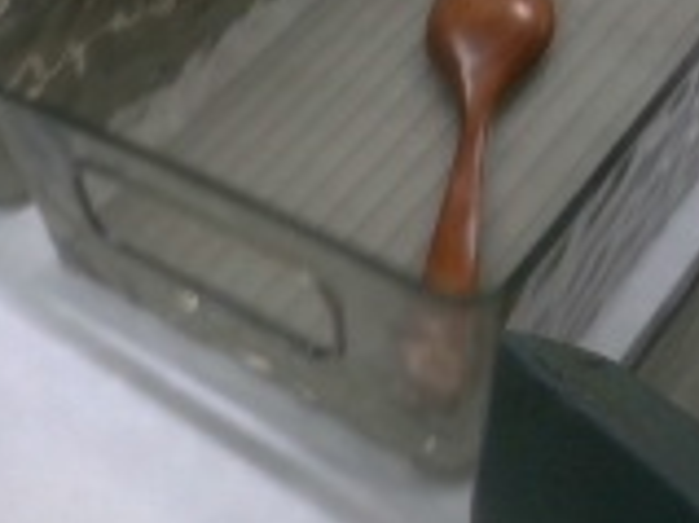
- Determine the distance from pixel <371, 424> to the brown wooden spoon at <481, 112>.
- 0.119 meters.
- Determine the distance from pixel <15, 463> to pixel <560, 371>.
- 0.199 meters.
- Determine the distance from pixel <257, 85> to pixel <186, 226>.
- 0.108 meters.
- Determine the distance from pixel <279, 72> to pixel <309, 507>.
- 0.169 meters.
